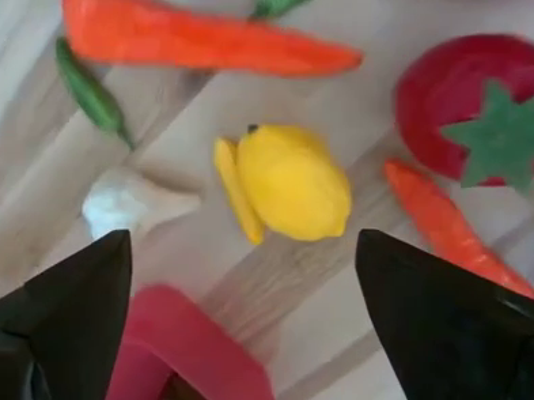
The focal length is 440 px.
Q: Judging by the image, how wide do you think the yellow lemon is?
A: 53 millimeters
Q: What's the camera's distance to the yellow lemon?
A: 210 millimeters
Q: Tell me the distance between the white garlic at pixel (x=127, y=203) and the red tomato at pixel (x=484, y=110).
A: 168 millimeters
